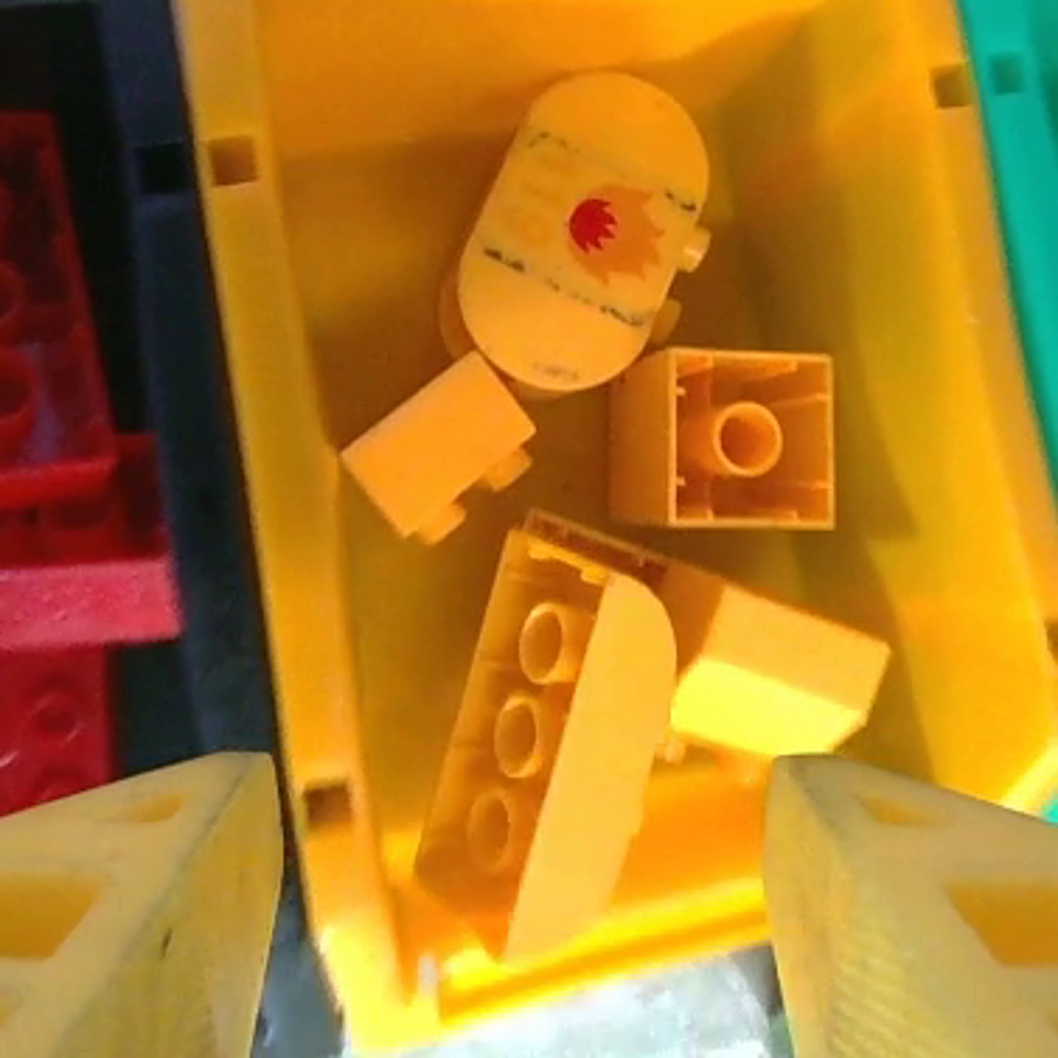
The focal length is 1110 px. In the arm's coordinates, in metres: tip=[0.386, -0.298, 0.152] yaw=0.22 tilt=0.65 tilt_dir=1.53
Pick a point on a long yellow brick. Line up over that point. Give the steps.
Long yellow brick: at (537, 733)
Where the gripper would land: (395, 616)
Error right in the picture ≈ 0.019 m
Error up in the picture ≈ -0.015 m
Picture right, in the arm's axes = (cos(yaw), sin(yaw)) = (cos(0.22), sin(0.22)) = (0.976, 0.218)
Picture up, in the arm's axes = (-sin(yaw), cos(yaw)) = (-0.218, 0.976)
Move = error right * picture right + error up * picture up = 0.019 * (0.976, 0.218) + (-0.015) * (-0.218, 0.976) = (0.022, -0.010) m
Goal = tip + move = (0.386, -0.298) + (0.022, -0.010) = (0.408, -0.308) m
Distance to move = sqrt(0.022^2 + (-0.010)^2) = 0.024 m
Lined up already (within 0.02 m)? 0.024 >= 0.02, so no
